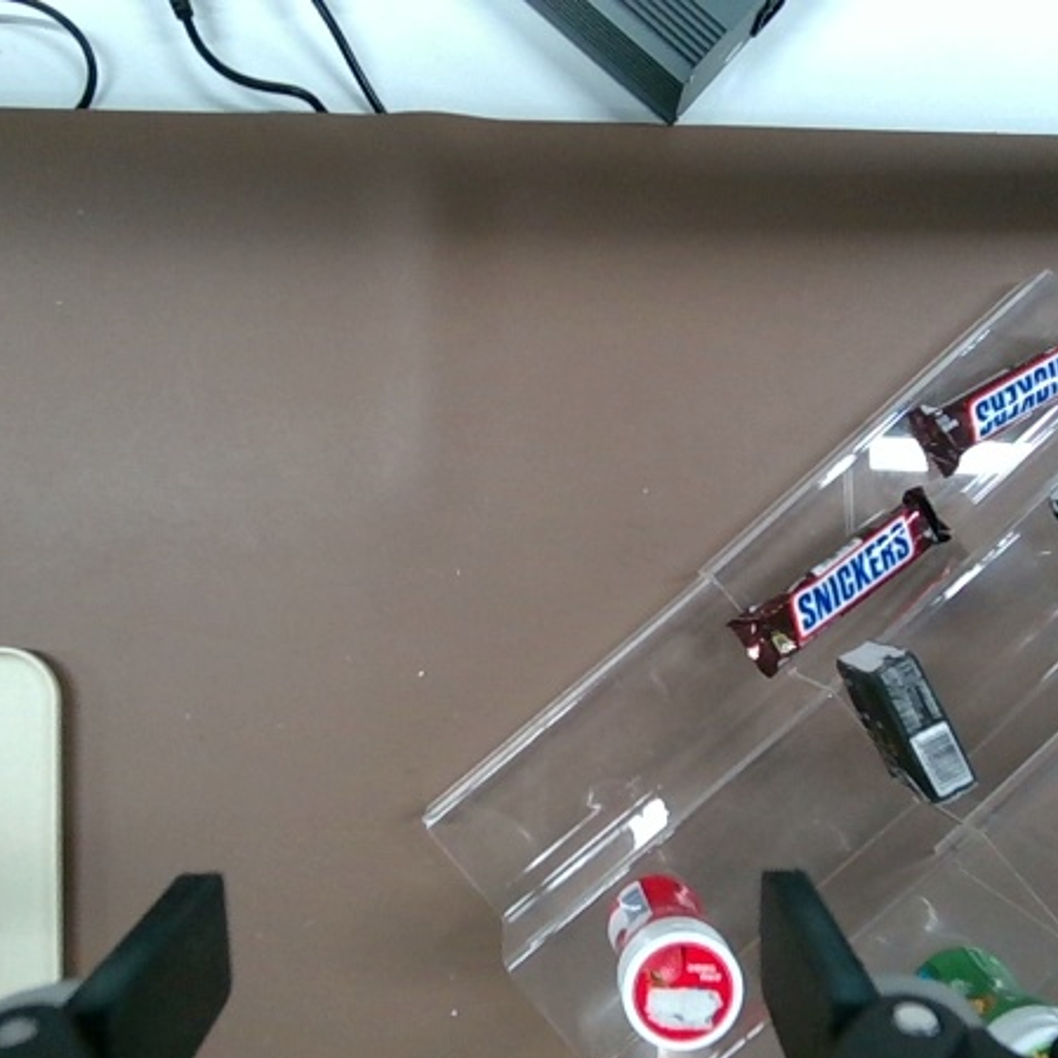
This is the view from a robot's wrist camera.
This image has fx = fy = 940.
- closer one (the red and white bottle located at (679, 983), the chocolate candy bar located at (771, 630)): red and white bottle
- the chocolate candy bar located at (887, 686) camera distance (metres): 0.44
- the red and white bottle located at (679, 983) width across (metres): 0.05
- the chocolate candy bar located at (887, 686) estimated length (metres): 0.08
